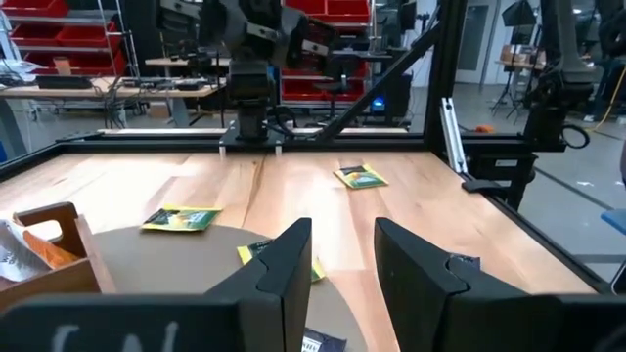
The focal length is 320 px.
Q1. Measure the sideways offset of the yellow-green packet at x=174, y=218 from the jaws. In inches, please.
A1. Left 7.1 in

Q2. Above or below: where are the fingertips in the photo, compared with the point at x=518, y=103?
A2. Below

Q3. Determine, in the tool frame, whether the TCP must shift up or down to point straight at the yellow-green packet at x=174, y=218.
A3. Down

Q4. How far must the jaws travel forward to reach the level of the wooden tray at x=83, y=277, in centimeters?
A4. 9.3 cm

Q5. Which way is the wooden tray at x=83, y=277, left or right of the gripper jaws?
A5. Left

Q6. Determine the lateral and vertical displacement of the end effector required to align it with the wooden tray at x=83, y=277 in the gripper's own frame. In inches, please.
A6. Left 7.1 in / down 3.6 in

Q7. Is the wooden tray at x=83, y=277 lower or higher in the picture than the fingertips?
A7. Lower

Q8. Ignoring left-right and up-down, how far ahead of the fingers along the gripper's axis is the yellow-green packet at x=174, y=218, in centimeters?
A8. 24.0 cm

